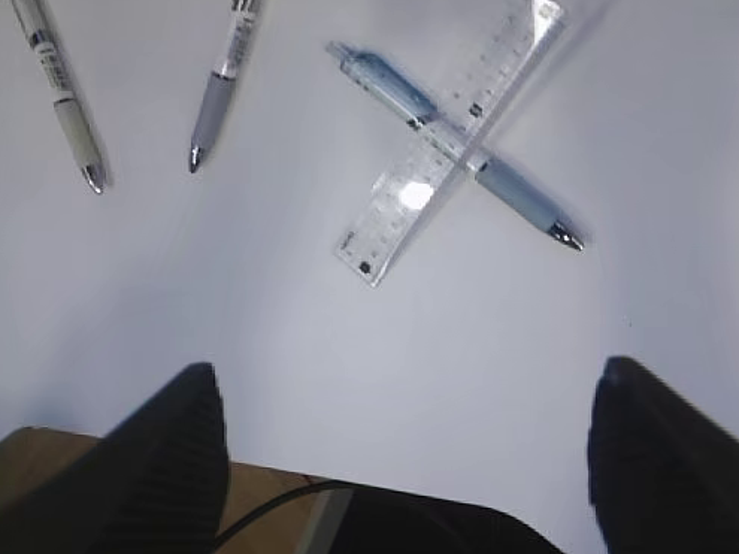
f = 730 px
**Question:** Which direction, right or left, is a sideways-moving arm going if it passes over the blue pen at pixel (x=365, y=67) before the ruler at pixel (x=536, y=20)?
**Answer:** Right.

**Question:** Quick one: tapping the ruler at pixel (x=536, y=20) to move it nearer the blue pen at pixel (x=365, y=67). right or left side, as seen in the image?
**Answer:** Right.

